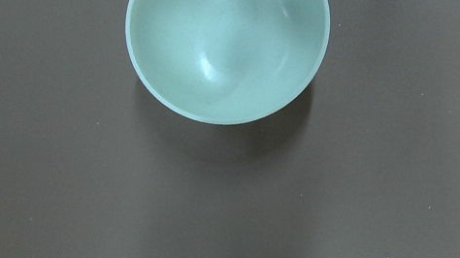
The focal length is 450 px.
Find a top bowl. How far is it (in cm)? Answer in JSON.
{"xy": [228, 8], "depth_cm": 35.1}
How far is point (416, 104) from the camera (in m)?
0.342
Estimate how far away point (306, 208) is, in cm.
33.5
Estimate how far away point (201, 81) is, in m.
0.339
